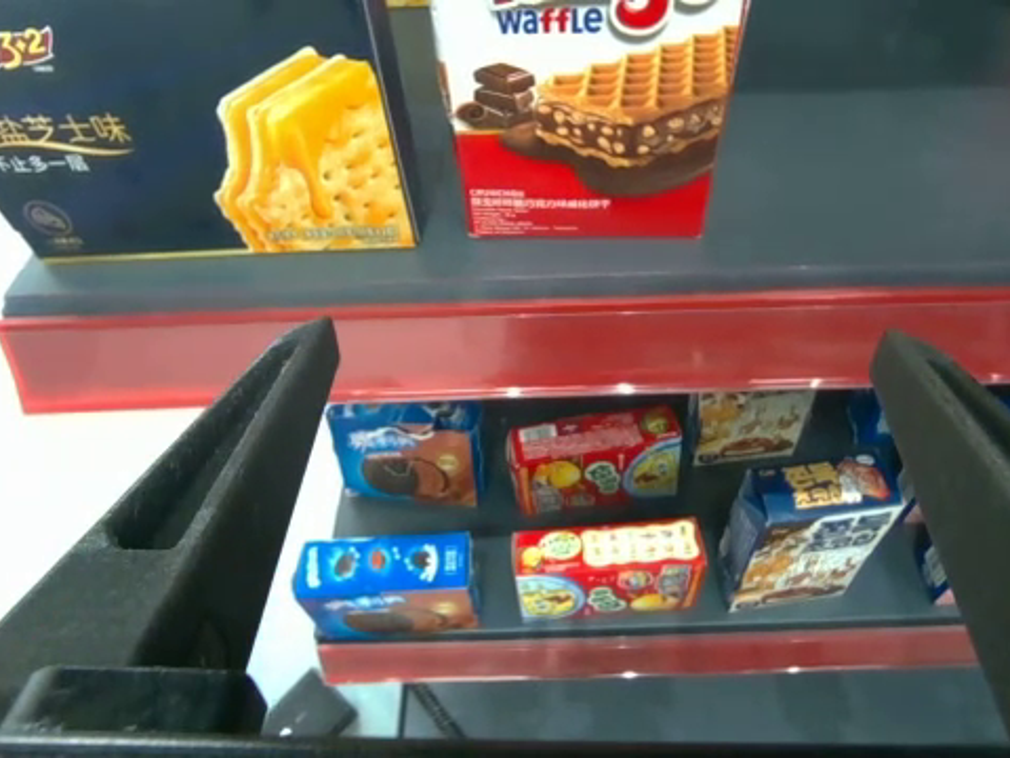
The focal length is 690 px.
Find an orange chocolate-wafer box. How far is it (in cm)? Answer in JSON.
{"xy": [583, 81], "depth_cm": 23.1}
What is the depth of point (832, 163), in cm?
31.0
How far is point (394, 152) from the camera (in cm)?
24.9
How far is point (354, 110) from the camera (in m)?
0.236
